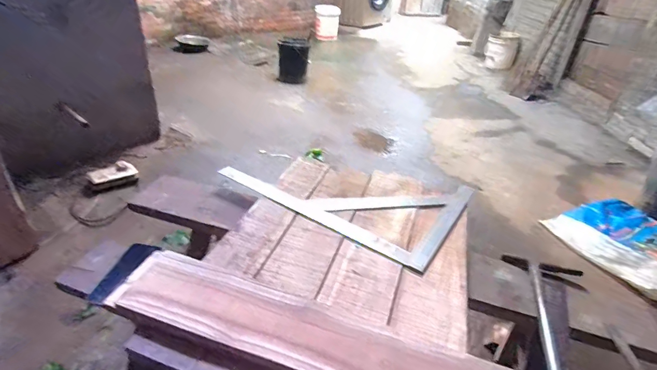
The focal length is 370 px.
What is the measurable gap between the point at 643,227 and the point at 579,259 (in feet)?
1.568

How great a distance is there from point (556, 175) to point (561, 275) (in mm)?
1643

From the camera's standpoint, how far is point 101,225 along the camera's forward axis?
148.3cm

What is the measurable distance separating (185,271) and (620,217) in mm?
1996

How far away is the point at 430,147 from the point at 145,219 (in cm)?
176.0

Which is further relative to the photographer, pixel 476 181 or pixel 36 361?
pixel 476 181

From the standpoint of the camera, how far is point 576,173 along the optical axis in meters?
2.234

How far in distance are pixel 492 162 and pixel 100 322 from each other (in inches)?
83.35

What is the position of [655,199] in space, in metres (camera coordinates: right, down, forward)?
(1.613, 0.073, 1.833)

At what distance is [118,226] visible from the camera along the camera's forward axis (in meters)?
1.488

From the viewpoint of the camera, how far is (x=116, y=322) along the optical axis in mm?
1168

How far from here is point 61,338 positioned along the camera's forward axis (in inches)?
45.71

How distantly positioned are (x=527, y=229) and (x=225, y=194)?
1460mm

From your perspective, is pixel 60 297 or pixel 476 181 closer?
pixel 60 297

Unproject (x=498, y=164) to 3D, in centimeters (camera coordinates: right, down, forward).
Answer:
(103.3, -12.7, 225.6)

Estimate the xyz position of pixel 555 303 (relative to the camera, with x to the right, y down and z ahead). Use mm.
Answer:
(476, 248, 780)

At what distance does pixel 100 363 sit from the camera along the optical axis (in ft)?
3.581

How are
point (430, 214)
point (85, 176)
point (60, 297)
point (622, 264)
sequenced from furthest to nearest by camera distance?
point (85, 176), point (622, 264), point (60, 297), point (430, 214)

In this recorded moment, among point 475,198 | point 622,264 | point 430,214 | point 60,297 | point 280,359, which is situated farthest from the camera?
point 475,198

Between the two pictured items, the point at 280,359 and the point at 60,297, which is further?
the point at 60,297

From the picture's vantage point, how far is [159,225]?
1508 millimetres

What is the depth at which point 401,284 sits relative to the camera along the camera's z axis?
736 millimetres

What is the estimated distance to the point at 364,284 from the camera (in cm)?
72.4
